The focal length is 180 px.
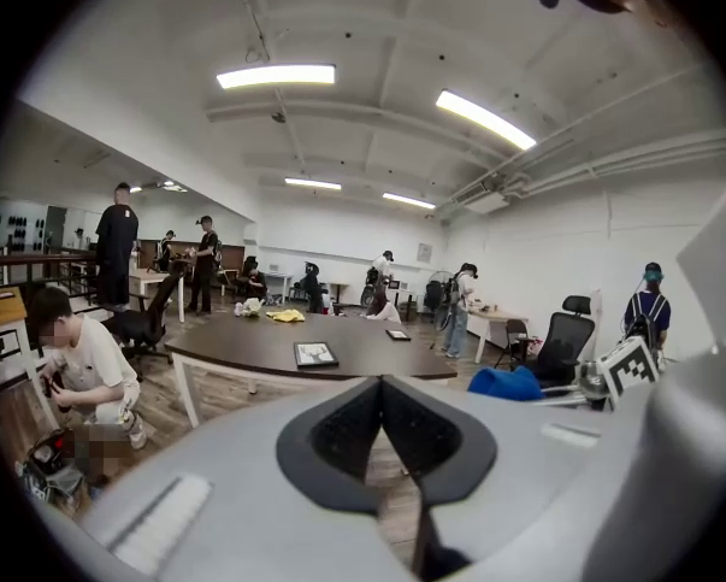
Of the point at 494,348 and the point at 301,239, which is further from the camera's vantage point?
the point at 301,239

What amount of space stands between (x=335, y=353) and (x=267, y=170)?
4.663 metres

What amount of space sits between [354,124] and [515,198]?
3351 millimetres

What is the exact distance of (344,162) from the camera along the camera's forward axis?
3575 millimetres

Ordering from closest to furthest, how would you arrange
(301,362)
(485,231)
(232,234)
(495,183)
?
1. (301,362)
2. (495,183)
3. (485,231)
4. (232,234)

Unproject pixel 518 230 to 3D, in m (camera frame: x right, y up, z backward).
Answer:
(2.964, 1.164, -2.697)

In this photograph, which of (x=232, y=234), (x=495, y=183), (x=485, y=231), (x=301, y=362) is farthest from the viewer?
(x=232, y=234)

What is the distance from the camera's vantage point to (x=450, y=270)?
4938 millimetres

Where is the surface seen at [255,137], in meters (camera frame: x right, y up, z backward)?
(-2.165, 3.003, -2.673)

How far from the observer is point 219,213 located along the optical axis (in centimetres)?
423.9

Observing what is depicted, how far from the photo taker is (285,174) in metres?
3.663

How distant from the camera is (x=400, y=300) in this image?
190.83 inches

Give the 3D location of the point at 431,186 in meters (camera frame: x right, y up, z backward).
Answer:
(1.665, 2.596, -3.914)

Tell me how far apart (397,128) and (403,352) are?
3199 mm

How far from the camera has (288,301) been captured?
15.898ft

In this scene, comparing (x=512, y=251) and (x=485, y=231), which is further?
(x=485, y=231)

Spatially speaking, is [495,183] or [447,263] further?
[447,263]

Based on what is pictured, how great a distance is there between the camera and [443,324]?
2764 millimetres

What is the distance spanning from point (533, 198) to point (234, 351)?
442.8 cm

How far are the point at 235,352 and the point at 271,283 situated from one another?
467.8 cm

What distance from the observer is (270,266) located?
15.927 ft

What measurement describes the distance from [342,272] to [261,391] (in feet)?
12.929

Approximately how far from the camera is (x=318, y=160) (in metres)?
3.598
